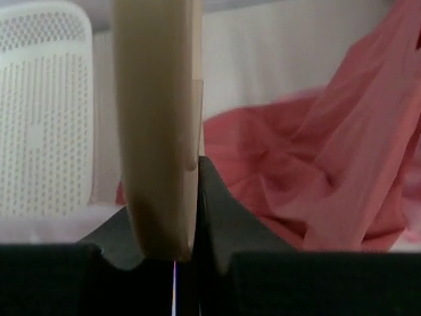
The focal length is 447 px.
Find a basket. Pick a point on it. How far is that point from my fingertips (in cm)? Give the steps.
Where the fingertips would meet: at (189, 162), depth: about 14.9 cm
Basket: at (11, 121), depth: about 67.8 cm
Ahead = object depth - fingertip depth = 67.8 - 14.9 = 52.9 cm
Right of the fingertips: about -27.5 cm
Down from the fingertips: about -0.1 cm
Total distance = sqrt(ahead^2 + right^2 + down^2) = sqrt(52.9^2 + (-27.5)^2 + (-0.1)^2) = 59.6 cm
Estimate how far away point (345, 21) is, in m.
0.660
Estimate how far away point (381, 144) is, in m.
0.261
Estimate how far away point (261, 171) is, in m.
0.555
